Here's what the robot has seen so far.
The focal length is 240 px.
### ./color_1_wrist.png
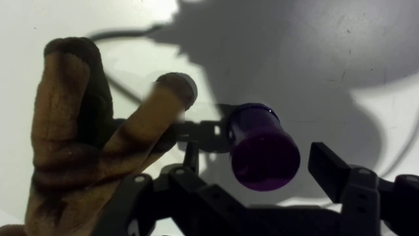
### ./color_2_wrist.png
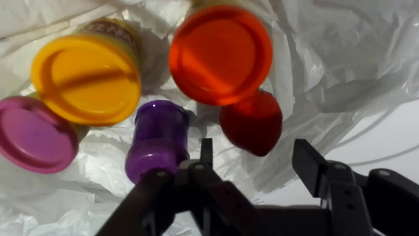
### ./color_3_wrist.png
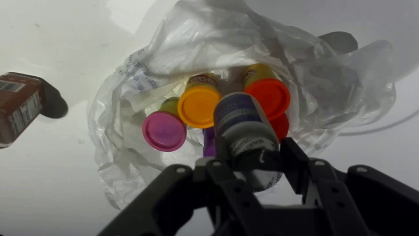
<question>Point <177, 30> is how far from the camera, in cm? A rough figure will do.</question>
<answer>22</answer>
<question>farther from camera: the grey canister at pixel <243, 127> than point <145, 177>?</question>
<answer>no</answer>
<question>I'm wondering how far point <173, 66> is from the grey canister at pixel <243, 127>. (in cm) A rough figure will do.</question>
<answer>11</answer>
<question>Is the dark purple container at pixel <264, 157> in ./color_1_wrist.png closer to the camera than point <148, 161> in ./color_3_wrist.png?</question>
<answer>yes</answer>
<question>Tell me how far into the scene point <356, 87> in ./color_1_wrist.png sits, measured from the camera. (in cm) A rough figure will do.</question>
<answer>19</answer>
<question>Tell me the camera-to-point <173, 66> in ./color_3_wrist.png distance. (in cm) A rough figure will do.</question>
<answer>24</answer>
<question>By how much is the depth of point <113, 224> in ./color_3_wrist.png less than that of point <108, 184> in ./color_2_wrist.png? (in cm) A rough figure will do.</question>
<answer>15</answer>
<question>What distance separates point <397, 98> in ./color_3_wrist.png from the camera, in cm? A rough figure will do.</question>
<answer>32</answer>
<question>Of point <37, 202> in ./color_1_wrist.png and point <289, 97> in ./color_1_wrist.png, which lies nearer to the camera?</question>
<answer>point <37, 202> in ./color_1_wrist.png</answer>
